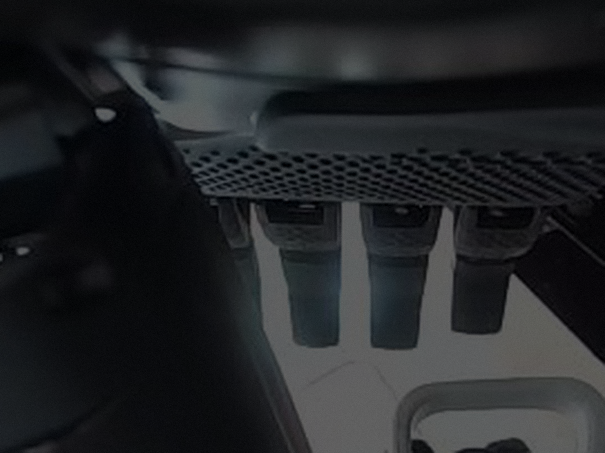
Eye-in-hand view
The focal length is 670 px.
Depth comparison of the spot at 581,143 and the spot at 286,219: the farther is the spot at 286,219.
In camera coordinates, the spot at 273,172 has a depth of 8.6 centimeters.
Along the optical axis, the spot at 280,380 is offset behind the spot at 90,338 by 2.0 centimeters.
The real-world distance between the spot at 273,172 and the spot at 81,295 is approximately 3.7 centimeters.
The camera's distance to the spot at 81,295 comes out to 5.4 centimeters.
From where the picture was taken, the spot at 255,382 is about 6.8 centimeters away.
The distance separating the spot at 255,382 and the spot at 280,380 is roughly 0.7 centimeters.
